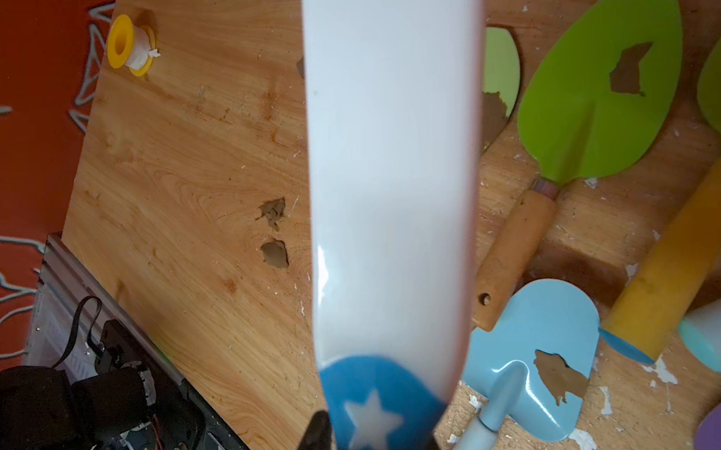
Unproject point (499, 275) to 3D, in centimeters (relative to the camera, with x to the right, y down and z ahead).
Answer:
(7.9, 2.7, 19.8)

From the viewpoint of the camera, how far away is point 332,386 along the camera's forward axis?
7.1cm

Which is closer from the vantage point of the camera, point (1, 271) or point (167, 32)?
point (167, 32)

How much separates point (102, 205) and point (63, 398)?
0.239 metres

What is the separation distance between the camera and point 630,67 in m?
0.191

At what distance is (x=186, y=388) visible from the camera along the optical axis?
0.380 metres

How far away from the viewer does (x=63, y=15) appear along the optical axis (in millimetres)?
480

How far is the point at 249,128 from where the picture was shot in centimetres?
34.6

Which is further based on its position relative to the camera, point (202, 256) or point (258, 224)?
point (202, 256)

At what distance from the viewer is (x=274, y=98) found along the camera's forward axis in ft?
1.085

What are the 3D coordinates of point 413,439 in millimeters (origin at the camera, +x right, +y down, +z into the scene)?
(10, 39, 67)

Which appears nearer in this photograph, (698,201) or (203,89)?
(698,201)

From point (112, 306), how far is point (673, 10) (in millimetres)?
592

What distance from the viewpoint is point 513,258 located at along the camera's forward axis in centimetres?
19.7

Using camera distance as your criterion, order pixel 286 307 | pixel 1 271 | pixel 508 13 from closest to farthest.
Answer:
pixel 508 13 < pixel 286 307 < pixel 1 271

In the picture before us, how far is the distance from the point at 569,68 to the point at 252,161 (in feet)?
0.876

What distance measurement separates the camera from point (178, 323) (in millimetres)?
391

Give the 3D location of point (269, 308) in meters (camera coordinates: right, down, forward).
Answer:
(-0.084, 0.072, 0.326)

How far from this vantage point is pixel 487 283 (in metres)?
0.199

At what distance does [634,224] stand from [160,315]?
17.71 inches

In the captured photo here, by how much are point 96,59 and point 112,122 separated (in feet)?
0.424

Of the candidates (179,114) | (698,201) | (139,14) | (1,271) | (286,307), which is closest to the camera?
(698,201)

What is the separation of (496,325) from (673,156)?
129 mm
